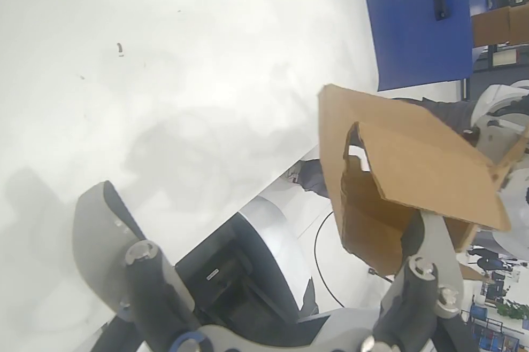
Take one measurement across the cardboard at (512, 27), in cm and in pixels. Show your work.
Actual size ~ 8.9 cm
Edge pixels: (509, 7), (515, 44)
Size in pixels = sqrt((515 - 509)**2 + (44 - 7)**2) = 37 px
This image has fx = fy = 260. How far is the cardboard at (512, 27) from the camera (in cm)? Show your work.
Distance = focal length * actual size / size in pixels = 260 * 8.9 / 37 = 62.5 cm
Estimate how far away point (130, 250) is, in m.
0.08
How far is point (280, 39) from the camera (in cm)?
36.9
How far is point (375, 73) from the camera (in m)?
0.59
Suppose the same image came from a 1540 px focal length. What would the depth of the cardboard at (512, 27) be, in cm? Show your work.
Distance = focal length * actual size / size in pixels = 1540 * 8.9 / 37 = 370.4 cm
